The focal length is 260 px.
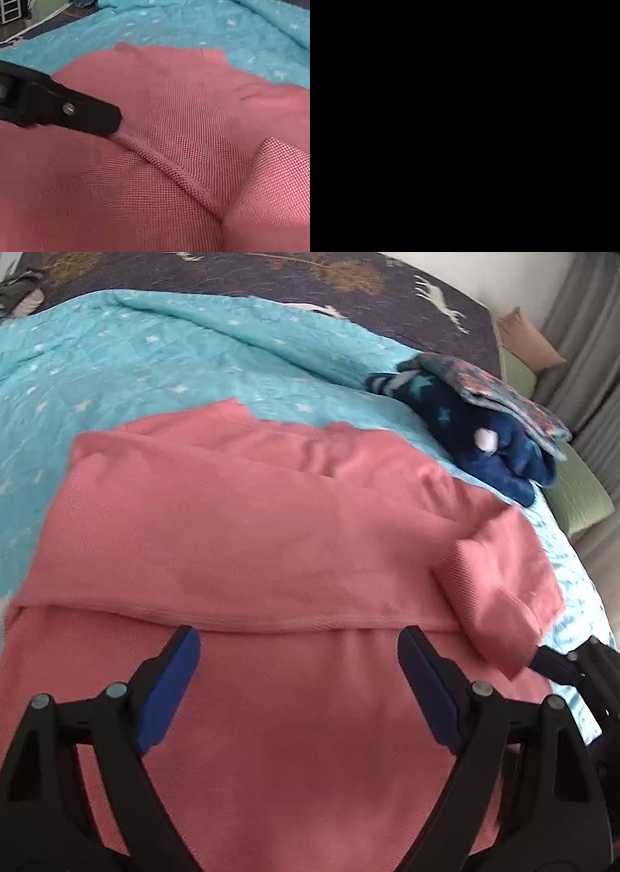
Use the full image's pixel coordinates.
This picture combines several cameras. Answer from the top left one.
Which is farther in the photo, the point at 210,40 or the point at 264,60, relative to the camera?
the point at 210,40

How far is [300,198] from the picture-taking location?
9.7 cm

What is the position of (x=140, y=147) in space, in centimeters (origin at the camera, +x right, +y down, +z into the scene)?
(-0.9, 1.3, 16.2)

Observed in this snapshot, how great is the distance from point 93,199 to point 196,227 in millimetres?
59

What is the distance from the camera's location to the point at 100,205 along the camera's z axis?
13.7 cm

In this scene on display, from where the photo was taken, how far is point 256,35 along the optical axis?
628 millimetres

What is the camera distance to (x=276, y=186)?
102 mm

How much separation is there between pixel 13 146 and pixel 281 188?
18.4cm

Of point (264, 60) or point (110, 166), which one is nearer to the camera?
point (110, 166)

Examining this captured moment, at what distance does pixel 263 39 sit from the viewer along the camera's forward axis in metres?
0.612

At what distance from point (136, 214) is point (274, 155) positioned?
0.074m

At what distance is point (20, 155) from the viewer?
0.175m

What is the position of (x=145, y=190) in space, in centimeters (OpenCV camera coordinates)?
(-0.5, 3.4, 14.1)

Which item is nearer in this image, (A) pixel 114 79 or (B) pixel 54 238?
(B) pixel 54 238

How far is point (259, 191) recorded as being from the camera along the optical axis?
4.10 inches

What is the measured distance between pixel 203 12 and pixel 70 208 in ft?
2.460

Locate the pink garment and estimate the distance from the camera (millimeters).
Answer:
(134, 199), 138 millimeters

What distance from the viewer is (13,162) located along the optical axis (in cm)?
17.0
